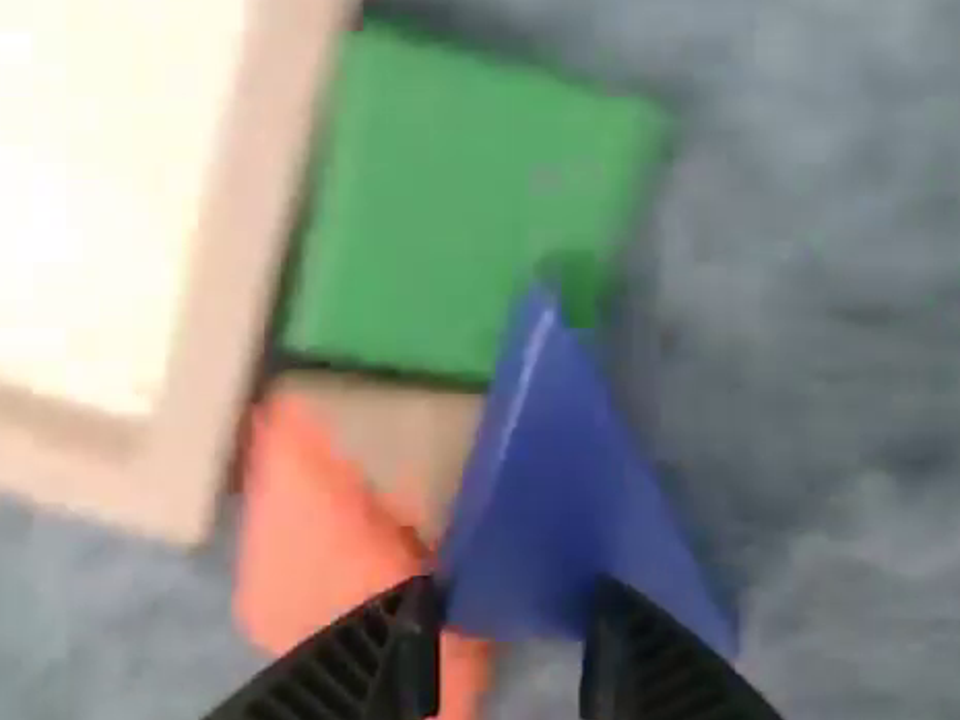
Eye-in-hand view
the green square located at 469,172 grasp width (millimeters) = 35
